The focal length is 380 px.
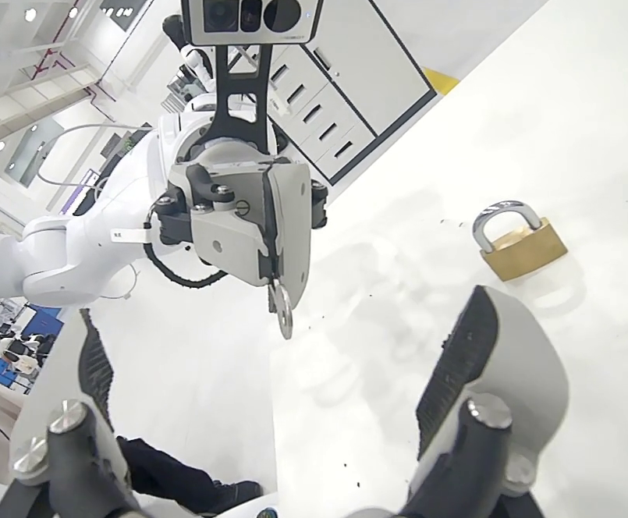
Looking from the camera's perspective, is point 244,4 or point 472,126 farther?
point 472,126

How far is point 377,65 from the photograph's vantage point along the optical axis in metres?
1.915

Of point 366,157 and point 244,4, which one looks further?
point 366,157

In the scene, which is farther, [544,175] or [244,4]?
[544,175]

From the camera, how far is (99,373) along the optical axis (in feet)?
0.316

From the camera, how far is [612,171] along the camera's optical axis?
27.6 centimetres

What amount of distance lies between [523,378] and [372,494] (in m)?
0.217

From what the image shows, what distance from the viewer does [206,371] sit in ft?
7.094

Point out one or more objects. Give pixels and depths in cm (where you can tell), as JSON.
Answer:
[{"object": "key", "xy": [282, 309]}, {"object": "padlock", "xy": [519, 241], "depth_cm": 26.4}]

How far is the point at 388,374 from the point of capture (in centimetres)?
30.6

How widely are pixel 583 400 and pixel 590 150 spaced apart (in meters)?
0.189

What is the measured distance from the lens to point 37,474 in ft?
0.208

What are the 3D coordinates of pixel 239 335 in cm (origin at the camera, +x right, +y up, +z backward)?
(-40.7, -44.1, -213.5)

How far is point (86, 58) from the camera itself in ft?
17.349

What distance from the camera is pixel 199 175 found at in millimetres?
180

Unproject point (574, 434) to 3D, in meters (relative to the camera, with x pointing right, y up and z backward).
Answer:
(0.132, -0.089, -0.196)

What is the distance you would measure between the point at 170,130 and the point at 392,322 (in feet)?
0.817

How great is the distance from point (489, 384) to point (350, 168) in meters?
2.178
